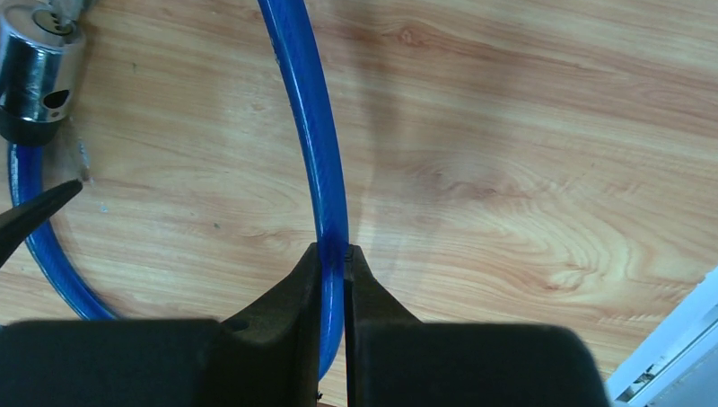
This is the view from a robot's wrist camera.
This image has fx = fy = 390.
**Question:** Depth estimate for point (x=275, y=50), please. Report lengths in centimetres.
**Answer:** 10.8

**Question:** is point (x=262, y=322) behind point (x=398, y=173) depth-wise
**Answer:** No

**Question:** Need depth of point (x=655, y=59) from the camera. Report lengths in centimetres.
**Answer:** 12.5

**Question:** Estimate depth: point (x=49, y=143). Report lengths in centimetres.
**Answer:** 18.5

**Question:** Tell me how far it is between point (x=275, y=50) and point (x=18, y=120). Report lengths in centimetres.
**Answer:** 12.0

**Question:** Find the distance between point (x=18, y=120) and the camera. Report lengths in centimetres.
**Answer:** 15.0

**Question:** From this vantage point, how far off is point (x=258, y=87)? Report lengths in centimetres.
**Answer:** 15.2

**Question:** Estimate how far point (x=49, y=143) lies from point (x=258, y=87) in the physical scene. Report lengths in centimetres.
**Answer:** 11.8

